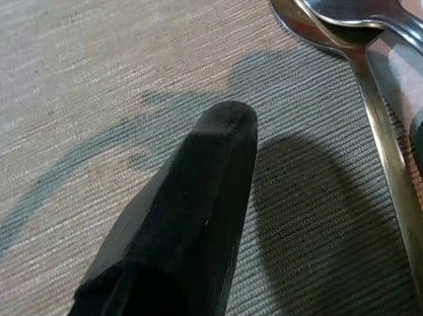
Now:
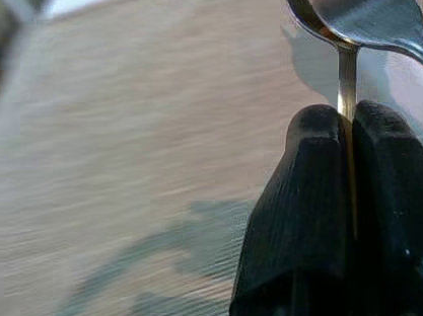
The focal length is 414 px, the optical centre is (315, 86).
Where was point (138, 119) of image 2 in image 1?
[20, 4]
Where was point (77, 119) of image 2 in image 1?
out of view
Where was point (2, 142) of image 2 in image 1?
out of view
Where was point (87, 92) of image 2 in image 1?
out of view
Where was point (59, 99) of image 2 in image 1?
out of view
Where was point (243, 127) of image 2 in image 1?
out of view
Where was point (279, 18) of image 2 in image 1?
out of view
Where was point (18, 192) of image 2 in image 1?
out of view
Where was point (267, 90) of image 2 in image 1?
out of view
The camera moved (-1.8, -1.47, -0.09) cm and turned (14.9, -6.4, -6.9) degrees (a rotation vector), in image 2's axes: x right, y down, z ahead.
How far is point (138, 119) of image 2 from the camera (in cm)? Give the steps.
Same point in image 1: (20, 4)
Lens distortion: small
With the camera's turn undone = (20, 4) rotated by (-14.9, 6.4, 6.9) degrees = (96, 85)
Shift in x = 96 - 138 = -42 px
Pixels from centre = 96 - 315 = -219 px
Depth = (focal length * move right - pixels from centre * move ahead) / shift = (414 * (-1.8) - (-219) * (-0.09)) / (-42) = (-745.2 - 19.71) / (-42) = -764.91 / (-42) = 18.2 cm
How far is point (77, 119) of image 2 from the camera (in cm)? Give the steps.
Same point in image 1: out of view, so can't triangulate
Depth by eye ~ 17.9 cm
